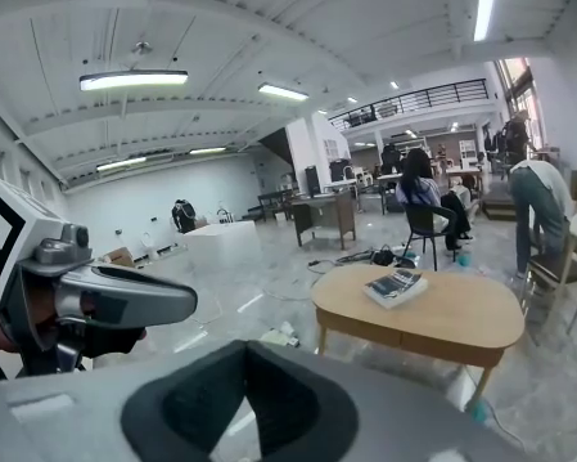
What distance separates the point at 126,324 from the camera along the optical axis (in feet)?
0.326

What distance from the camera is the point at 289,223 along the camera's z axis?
5.118m

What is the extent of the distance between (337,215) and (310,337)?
170.6cm

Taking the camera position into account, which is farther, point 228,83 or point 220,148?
point 220,148

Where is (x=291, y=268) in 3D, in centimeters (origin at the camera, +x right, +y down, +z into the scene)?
(4.0, 47.3, 246.0)

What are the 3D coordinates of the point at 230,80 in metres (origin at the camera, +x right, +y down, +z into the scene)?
(-0.824, -2.478, 2.660)

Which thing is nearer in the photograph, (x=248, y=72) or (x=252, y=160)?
(x=248, y=72)

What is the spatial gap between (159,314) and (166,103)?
362.7 cm

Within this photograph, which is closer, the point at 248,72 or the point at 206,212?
the point at 248,72

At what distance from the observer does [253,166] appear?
214.63 inches

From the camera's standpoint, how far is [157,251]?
15.053 feet

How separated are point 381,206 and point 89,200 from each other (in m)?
7.112

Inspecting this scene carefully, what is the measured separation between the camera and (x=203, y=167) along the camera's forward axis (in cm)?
501.5

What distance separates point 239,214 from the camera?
17.614 ft

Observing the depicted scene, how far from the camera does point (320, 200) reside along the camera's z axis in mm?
2705

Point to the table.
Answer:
[452, 313]

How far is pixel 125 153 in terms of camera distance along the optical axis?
10.462ft

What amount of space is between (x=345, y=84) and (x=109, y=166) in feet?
18.137
